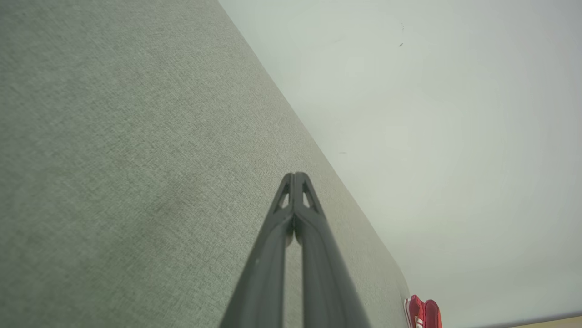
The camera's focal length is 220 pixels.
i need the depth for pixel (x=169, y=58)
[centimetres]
19.4 cm
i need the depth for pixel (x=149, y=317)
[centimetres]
11.7 cm
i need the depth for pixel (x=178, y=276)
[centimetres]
13.6 cm
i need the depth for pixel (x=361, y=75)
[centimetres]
54.2 cm
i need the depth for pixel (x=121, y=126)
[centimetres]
13.8 cm
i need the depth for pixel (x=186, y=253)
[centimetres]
14.4 cm
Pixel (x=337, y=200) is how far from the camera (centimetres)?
41.1 cm
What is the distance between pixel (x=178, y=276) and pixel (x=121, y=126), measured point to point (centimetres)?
10.4 cm
